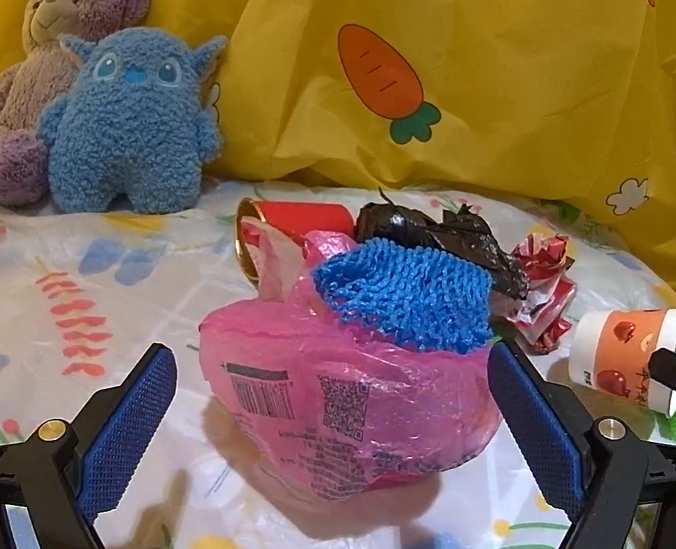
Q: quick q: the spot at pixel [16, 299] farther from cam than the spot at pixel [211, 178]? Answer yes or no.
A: No
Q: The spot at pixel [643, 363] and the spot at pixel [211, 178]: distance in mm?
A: Roughly 451 millimetres
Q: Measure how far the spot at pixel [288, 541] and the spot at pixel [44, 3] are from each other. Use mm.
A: Roughly 597 millimetres
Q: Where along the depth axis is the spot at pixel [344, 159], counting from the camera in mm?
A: Roughly 434 millimetres
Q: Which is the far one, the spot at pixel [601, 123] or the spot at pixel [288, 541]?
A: The spot at pixel [601, 123]
